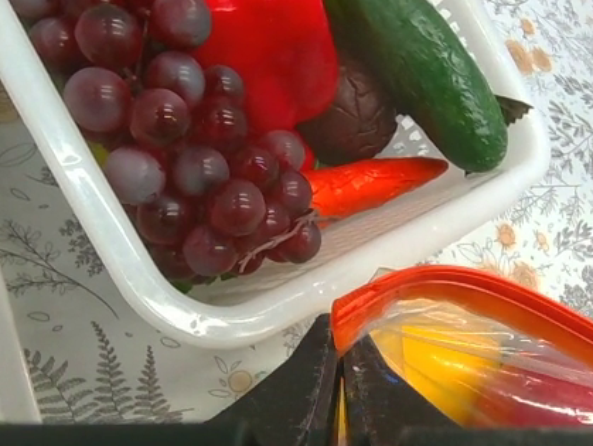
Question: For the point at <334, 138> and the point at <143, 333>, which is farther from the camera? Answer in a sentence.
Answer: It would be the point at <334, 138>.

Question: Out of the point at <85, 193> and the point at <483, 239>, which one is the farther away? Answer in a sentence.
Answer: That's the point at <483, 239>.

Question: Based on this photo, what's the distance between the point at <96, 41> and the point at <85, 193>? Tell me briefly.
Answer: About 50 mm, straight-line.

Question: The point at <255, 405> and the point at <483, 239>: distance? Tell me briefly.
Answer: About 368 mm, straight-line.

Question: What's the distance to the point at <415, 251> from the camera position? Answer in a sentence.
Answer: I'd estimate 237 mm.

Question: Depth estimate for the point at <96, 41>, please. Answer in a sentence.
Answer: It's 189 mm away.

Question: Let me know the depth of the point at <255, 405>. Tell me briefly.
Answer: Maybe 85 mm.

